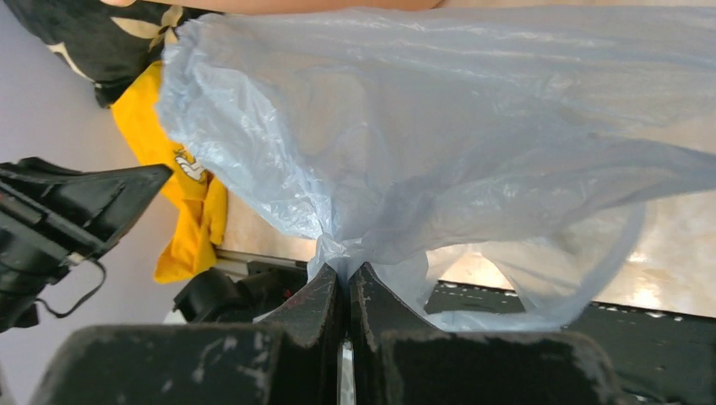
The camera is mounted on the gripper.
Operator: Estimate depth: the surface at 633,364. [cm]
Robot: 25.2 cm
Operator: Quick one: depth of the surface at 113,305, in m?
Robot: 0.695 m
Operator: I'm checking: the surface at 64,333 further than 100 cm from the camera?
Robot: no
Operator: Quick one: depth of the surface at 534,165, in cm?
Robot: 23.9 cm
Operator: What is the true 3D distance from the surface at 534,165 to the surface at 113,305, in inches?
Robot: 30.5 in
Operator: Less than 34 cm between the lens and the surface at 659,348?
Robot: yes
